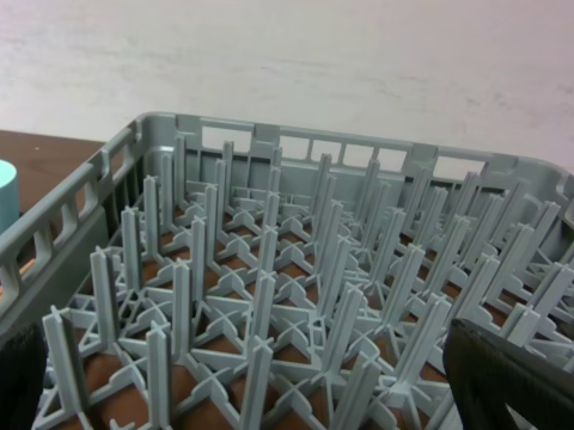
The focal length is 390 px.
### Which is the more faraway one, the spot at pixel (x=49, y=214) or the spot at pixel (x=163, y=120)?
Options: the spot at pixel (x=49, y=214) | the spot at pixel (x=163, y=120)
the spot at pixel (x=163, y=120)

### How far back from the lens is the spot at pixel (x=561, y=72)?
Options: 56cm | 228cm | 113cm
56cm

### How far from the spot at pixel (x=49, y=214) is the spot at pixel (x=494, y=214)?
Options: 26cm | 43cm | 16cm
43cm

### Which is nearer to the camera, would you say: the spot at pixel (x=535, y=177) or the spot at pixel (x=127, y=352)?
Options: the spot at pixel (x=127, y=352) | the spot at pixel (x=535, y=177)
the spot at pixel (x=127, y=352)

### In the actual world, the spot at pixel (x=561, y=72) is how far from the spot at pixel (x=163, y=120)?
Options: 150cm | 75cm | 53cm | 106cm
53cm

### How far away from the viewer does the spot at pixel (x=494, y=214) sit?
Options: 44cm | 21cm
44cm

